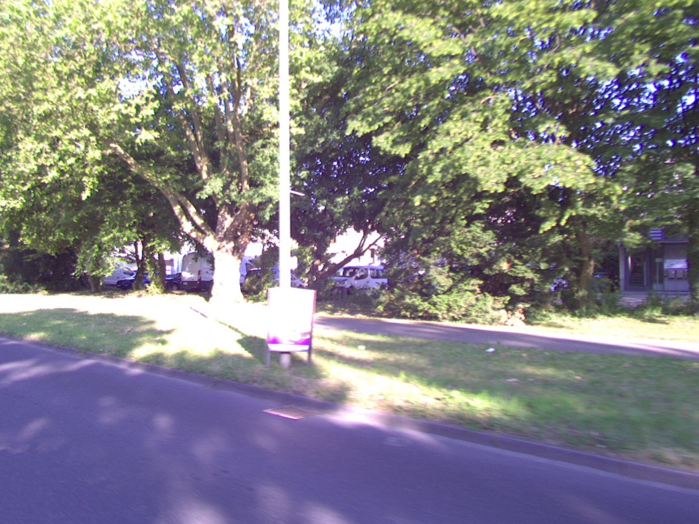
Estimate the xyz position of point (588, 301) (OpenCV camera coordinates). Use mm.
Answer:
(6995, 1147, 16229)

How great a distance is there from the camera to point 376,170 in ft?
73.9

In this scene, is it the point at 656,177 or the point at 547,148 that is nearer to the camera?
the point at 547,148

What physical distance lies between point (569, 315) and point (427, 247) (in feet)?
15.3

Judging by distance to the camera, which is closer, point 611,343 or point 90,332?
point 611,343

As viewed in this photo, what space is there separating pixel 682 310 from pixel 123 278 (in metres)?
34.1

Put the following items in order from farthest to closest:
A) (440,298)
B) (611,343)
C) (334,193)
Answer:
(334,193), (440,298), (611,343)

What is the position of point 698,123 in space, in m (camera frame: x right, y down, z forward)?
(9.36, -3.64, 15.11)

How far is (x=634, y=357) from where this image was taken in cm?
771

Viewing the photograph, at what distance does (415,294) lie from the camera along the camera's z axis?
1783 cm

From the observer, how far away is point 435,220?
16.0 metres

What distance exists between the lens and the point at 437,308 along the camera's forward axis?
15.5m

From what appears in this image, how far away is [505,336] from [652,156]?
663 centimetres

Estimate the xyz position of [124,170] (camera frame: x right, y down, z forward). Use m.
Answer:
(-11.19, -4.42, 25.33)

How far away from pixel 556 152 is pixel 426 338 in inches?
174

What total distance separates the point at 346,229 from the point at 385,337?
45.1 ft

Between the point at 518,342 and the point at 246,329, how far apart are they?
5.20 meters

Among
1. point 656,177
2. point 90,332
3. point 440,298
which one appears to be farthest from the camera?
point 440,298

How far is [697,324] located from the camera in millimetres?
13892

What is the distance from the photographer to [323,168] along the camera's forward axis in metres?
25.7

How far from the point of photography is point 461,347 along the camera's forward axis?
875 cm

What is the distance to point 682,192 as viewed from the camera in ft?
41.9

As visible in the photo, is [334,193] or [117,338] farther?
[334,193]
